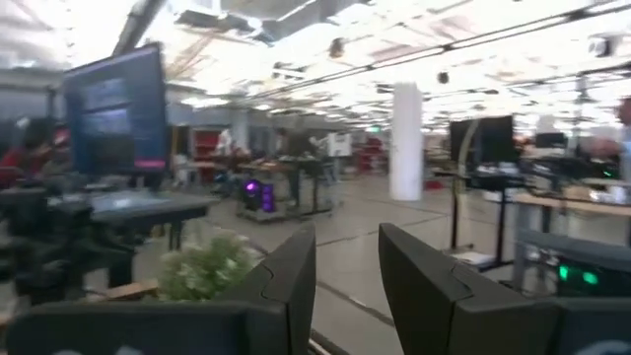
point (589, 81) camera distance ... 401.5 centimetres
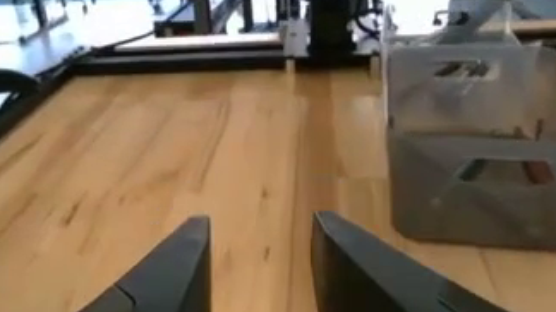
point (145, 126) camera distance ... 58.9 centimetres
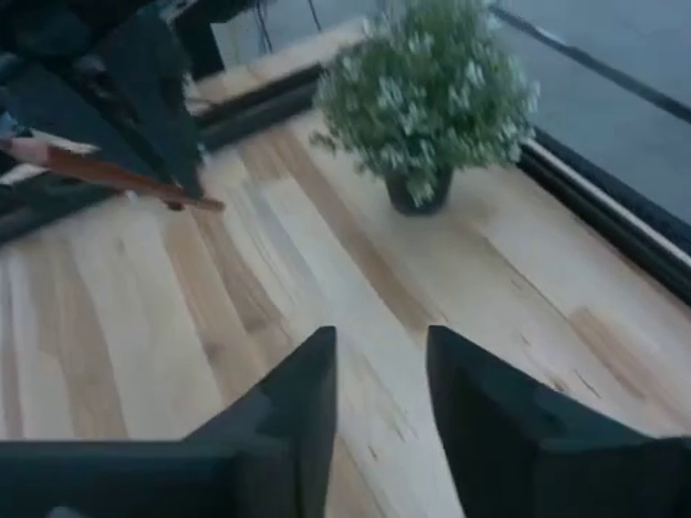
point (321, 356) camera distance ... 8.7 centimetres
